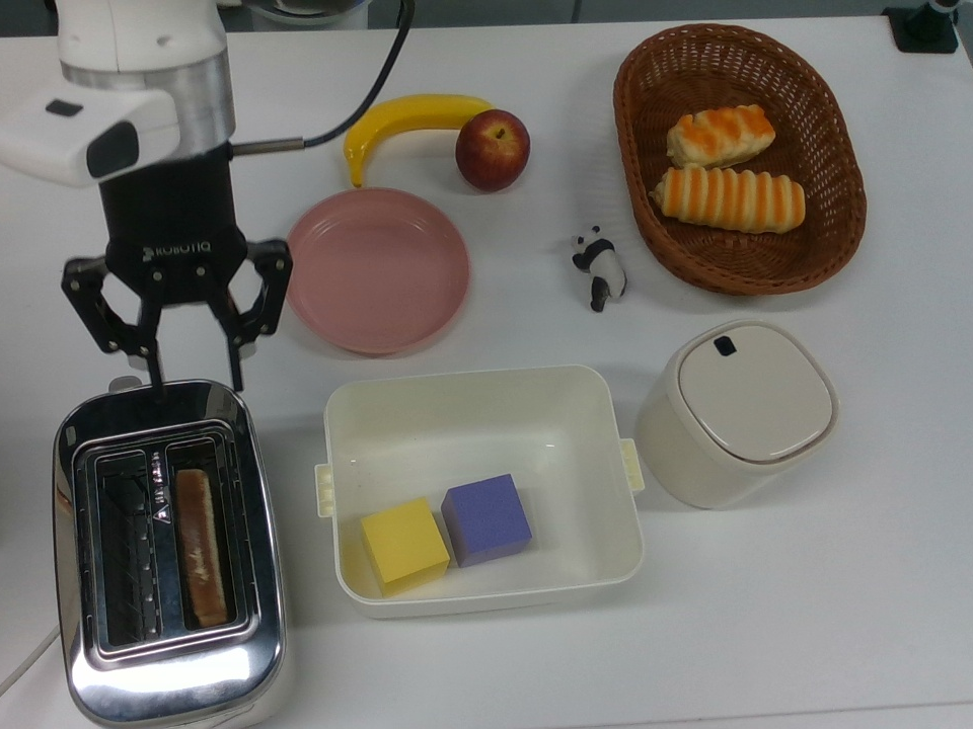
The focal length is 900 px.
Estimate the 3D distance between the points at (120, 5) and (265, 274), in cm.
18.1
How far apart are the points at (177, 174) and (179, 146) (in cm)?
1.9
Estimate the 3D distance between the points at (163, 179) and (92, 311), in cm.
11.0
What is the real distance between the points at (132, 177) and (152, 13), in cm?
8.8
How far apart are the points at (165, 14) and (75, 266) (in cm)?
17.4
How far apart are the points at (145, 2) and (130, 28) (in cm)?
1.5
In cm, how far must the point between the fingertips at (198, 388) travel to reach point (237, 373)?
3.4
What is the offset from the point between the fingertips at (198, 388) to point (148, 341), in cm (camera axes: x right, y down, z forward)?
-2.3, -3.1, -4.2
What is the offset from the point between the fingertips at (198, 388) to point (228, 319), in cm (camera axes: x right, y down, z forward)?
2.7, -4.5, -4.2
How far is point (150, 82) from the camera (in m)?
0.45
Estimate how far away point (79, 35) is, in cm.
44.6
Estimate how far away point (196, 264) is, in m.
0.54
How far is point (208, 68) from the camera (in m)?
0.47
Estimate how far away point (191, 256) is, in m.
0.55
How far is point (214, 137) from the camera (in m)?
0.49
